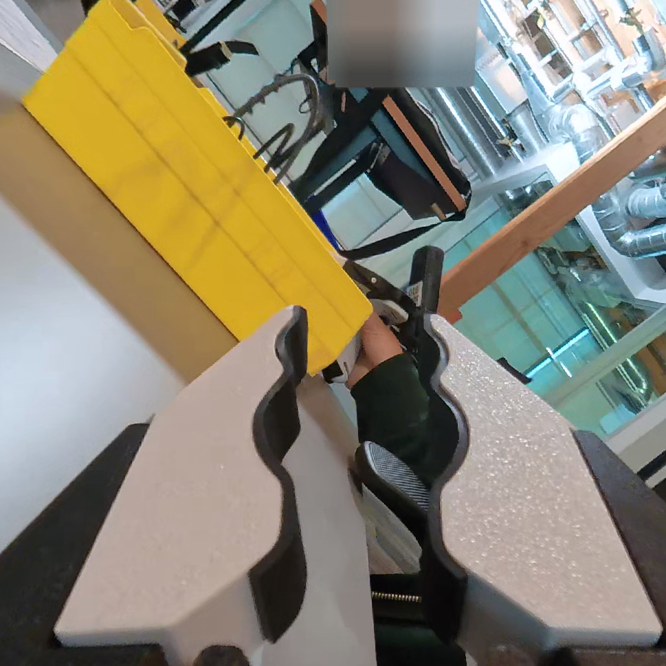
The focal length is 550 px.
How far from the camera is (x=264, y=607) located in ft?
0.23

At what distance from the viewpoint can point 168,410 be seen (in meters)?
0.10

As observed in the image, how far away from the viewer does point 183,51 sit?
1.60 m

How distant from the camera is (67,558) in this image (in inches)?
2.84

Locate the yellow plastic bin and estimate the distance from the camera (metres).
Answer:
[177,164], 0.420 metres

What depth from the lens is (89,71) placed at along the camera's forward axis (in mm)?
403

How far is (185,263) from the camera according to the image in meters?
0.44

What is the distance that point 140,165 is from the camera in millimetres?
421
